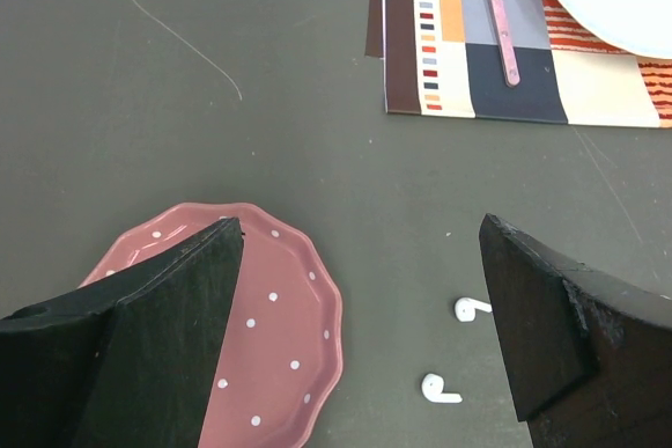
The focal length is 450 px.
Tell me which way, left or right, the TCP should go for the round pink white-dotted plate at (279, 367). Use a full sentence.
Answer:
In the photo, the round pink white-dotted plate at (279, 367) is found to the left of the gripper.
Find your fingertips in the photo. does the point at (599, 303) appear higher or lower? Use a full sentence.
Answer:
In the photo, the point at (599, 303) appears lower than the fingertips.
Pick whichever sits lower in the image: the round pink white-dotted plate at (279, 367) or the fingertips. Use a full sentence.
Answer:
In the image, the round pink white-dotted plate at (279, 367) appears lower than the fingertips.
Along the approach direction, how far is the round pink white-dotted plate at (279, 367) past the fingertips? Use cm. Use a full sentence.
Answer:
The along-axis distance from the fingertips to the round pink white-dotted plate at (279, 367) works out to 1.9 centimetres.
